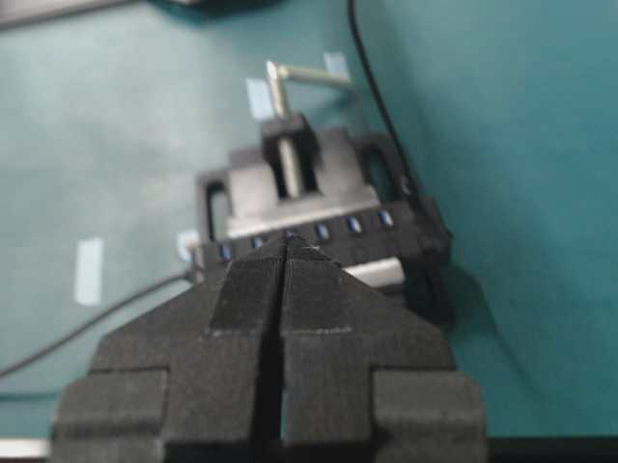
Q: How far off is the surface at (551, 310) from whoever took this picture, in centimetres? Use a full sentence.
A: The camera is separated from the surface at (551, 310) by 40.6 centimetres.
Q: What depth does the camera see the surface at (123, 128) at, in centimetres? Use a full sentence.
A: In this image, the depth of the surface at (123, 128) is roughly 57.5 centimetres.
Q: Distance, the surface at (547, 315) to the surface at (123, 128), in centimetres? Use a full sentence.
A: As the crow flies, the surface at (547, 315) to the surface at (123, 128) is 39.5 centimetres.
